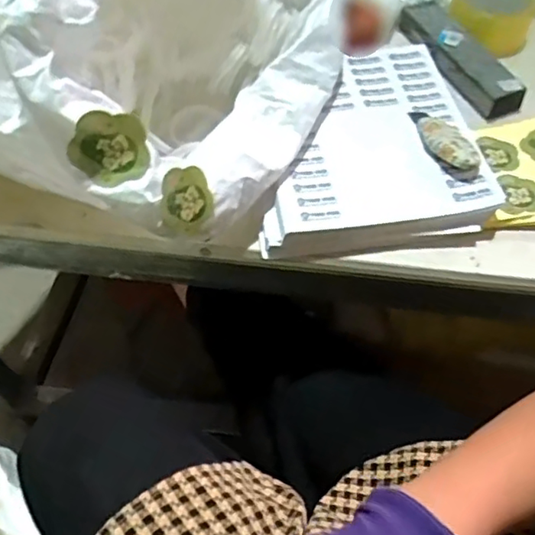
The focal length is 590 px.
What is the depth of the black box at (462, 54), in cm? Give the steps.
Opposite edges: (408, 7), (515, 113)
True size ≈ 17.9 cm
Size in pixels = sqrt((515 - 408)^2 + (113 - 7)^2) = 151 px
Distance = focal length * true size / size in pixels = 590 * 17.9 / 151 = 69.9 cm
